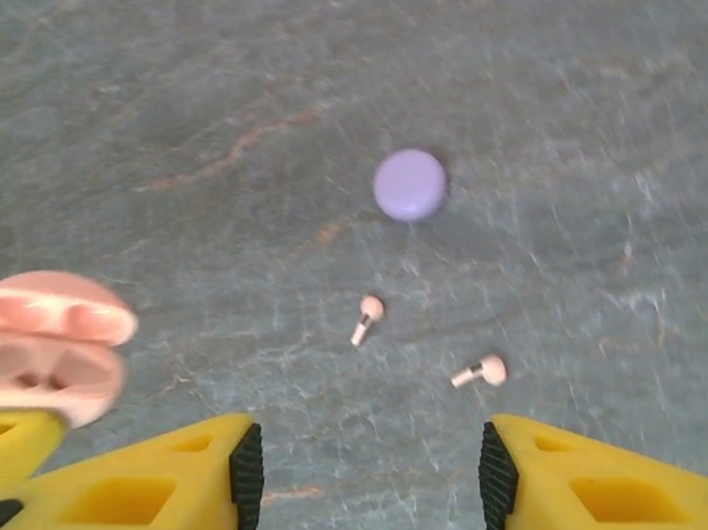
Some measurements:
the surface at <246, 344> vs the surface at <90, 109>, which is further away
the surface at <90, 109>
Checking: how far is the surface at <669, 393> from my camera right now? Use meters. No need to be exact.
approximately 0.30 m
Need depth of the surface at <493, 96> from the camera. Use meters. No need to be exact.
approximately 0.38 m
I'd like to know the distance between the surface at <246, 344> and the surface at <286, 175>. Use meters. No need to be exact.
approximately 0.13 m
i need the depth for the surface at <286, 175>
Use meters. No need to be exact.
approximately 0.43 m
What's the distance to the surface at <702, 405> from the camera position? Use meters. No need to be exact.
approximately 0.30 m
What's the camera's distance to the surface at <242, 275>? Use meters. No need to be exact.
approximately 0.42 m
